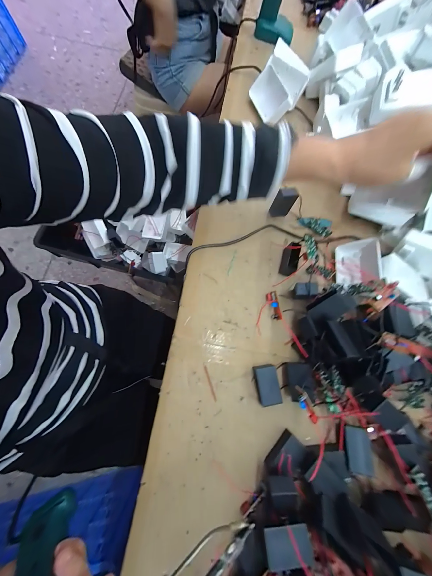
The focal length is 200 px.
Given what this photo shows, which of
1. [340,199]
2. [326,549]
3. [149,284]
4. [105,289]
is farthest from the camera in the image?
[149,284]

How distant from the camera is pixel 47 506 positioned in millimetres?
214

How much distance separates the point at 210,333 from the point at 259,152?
23.6 cm

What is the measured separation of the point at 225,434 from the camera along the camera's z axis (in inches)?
10.34

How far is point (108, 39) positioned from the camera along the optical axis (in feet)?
5.14

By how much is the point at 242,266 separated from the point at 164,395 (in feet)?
0.72

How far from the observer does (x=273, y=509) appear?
0.768ft

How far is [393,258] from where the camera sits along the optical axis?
0.31 metres

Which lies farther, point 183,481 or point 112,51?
point 112,51

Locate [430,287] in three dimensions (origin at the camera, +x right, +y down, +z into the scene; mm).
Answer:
(346, -1, 328)

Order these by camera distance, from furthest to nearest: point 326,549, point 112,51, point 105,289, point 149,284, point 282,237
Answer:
1. point 112,51
2. point 149,284
3. point 105,289
4. point 282,237
5. point 326,549

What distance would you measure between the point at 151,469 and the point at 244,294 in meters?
0.26

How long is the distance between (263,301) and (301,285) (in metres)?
0.06

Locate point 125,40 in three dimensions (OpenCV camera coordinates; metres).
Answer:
(-0.737, -1.996, 1.540)

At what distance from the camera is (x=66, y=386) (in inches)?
12.67

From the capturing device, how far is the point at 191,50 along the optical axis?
668 millimetres

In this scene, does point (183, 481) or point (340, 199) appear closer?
point (183, 481)

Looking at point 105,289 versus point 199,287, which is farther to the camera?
point 105,289

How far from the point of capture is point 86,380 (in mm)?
356

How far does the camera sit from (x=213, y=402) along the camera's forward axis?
271 millimetres

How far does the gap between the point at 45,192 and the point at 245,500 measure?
0.40m

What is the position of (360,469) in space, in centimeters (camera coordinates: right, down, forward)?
(17.3, 21.8, 24.6)

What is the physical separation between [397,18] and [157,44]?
23.98 inches
